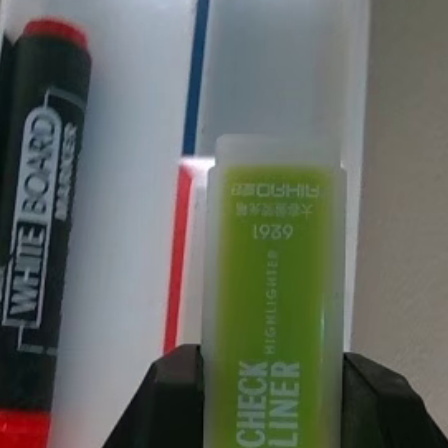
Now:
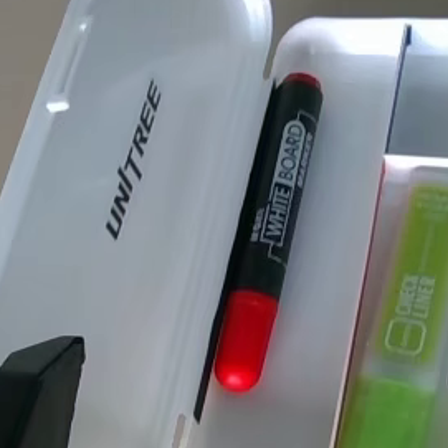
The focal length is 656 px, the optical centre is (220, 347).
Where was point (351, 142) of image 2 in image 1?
[140, 128]
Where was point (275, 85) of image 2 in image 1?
[7, 44]
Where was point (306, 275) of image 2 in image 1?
[91, 356]
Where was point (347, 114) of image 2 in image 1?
[132, 80]
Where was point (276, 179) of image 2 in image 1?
[20, 215]
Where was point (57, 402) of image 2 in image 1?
on the gripper
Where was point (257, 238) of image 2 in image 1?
out of view
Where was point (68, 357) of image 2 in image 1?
on the gripper
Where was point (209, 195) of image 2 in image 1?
out of view
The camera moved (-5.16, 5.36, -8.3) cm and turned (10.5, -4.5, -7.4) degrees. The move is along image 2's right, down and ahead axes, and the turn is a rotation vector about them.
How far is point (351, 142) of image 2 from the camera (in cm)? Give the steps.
Match in image 1: (140, 128)
Lens distortion: small
With the camera's turn undone = (140, 128) rotated by (-10.5, 4.5, 7.4) degrees = (214, 251)
Disparity in x = 214 - 351 = -137 px
Pixels from centre = 214 - 220 = -6 px
Depth = (focal length × move right - pixels from centre × move ahead) / disparity = (656 × (-5.16) - (-6) × (-8.3)) / (-137) = (-3384.96 - 49.8) / (-137) = -3434.76 / (-137) = 25.1 cm
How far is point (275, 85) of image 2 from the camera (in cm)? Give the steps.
Match in image 1: (7, 44)
Lens distortion: small
With the camera's turn undone = (7, 44) rotated by (-10.5, 4.5, 7.4) degrees = (104, 165)
Disparity in x = 104 - 275 = -171 px
Pixels from centre = 104 - 220 = -116 px
Depth = (focal length × move right - pixels from centre × move ahead) / disparity = (656 × (-5.16) - (-116) × (-8.3)) / (-171) = (-3384.96 - 962.8) / (-171) = -4347.76 / (-171) = 25.4 cm
